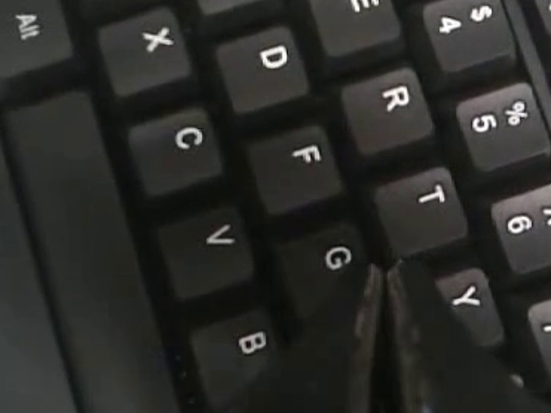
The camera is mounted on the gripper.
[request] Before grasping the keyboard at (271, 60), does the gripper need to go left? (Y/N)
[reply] Y
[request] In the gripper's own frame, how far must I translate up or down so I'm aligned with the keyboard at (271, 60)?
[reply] up: 4.3 centimetres
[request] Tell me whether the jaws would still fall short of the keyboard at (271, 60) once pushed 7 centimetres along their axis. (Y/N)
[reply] N
